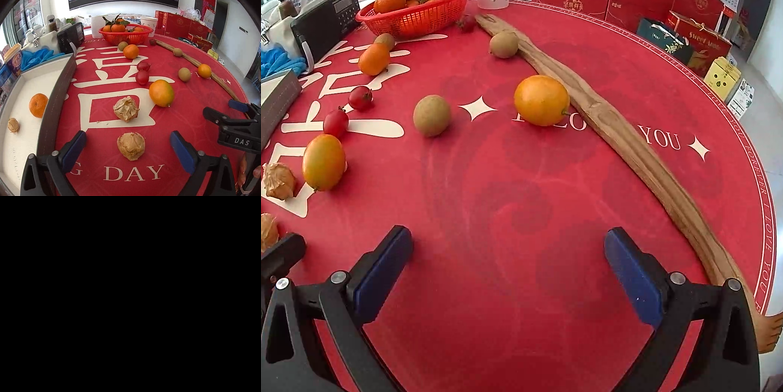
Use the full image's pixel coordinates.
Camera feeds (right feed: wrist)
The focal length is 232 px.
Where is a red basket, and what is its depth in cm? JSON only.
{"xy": [419, 11], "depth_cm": 20.8}
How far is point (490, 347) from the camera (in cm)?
8.2
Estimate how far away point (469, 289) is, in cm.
9.9
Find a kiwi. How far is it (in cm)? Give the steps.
Location: (432, 116)
Opposite edges: (417, 130), (446, 100)
Apparent span = √((446 - 417)² + (130 - 100)²) = 42 px
Physical span ≈ 2.7 cm
Depth = focal length · physical span / apparent span = 232 · 2.7 / 42 = 14.9 cm
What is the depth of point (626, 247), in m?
0.087
